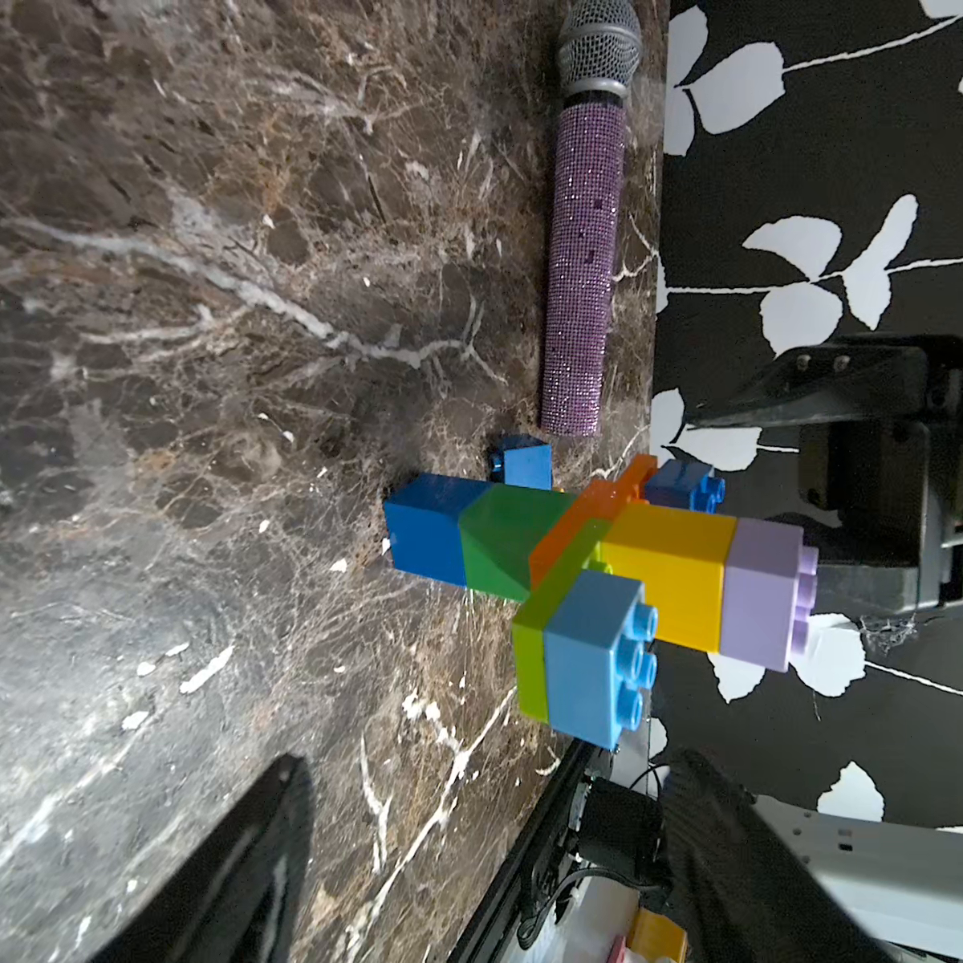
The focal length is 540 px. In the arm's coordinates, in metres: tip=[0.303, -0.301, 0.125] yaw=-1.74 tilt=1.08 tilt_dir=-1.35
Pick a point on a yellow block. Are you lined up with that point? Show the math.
Yellow block: pixel (663, 546)
Spot straight below the gripper: (139, 638)
Error right in the image: about 0.106 m
Error up in the image: about 0.014 m
Image right, in the arm's axes = (cos(yaw), sin(yaw)) = (cos(-1.74), sin(-1.74)) = (-0.168, -0.986)
Image up, in the arm's axes = (-sin(yaw), cos(yaw)) = (0.986, -0.168)
Move = error right * image right + error up * image up = 0.106 * (-0.168, -0.986) + 0.014 * (0.986, -0.168) = (-0.004, -0.107) m
Target = tip + move = (0.303, -0.301) + (-0.004, -0.107) = (0.299, -0.408) m
Distance to move = sqrt((-0.004)^2 + (-0.107)^2) = 0.107 m
Lined up (within 0.02 m)? 0.107 >= 0.02, so no
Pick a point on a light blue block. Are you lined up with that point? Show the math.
Light blue block: pixel (599, 633)
Spot straight below the gripper: (139, 638)
Error right in the image: about 0.060 m
Error up in the image: about 0.002 m
Image right, in the arm's axes = (cos(yaw), sin(yaw)) = (cos(-1.74), sin(-1.74)) = (-0.168, -0.986)
Image up, in the arm's axes = (-sin(yaw), cos(yaw)) = (0.986, -0.168)
Move = error right * image right + error up * image up = 0.060 * (-0.168, -0.986) + 0.002 * (0.986, -0.168) = (-0.008, -0.059) m
Target = tip + move = (0.303, -0.301) + (-0.008, -0.059) = (0.295, -0.360) m
Distance to move = sqrt((-0.008)^2 + (-0.059)^2) = 0.060 m
Lined up (within 0.02 m)? 0.060 >= 0.02, so no
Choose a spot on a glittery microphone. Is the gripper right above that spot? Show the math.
Glittery microphone: pixel (599, 42)
Spot straight below the gripper: (139, 638)
Error right in the image: about 0.242 m
Error up in the image: about 0.245 m
Image right, in the arm's axes = (cos(yaw), sin(yaw)) = (cos(-1.74), sin(-1.74)) = (-0.168, -0.986)
Image up, in the arm's axes = (-sin(yaw), cos(yaw)) = (0.986, -0.168)
Move = error right * image right + error up * image up = 0.242 * (-0.168, -0.986) + 0.245 * (0.986, -0.168) = (0.201, -0.280) m
Target = tip + move = (0.303, -0.301) + (0.201, -0.280) = (0.504, -0.581) m
Distance to move = sqrt(0.201^2 + (-0.280)^2) = 0.345 m
Lined up (within 0.02 m)? 0.345 >= 0.02, so no
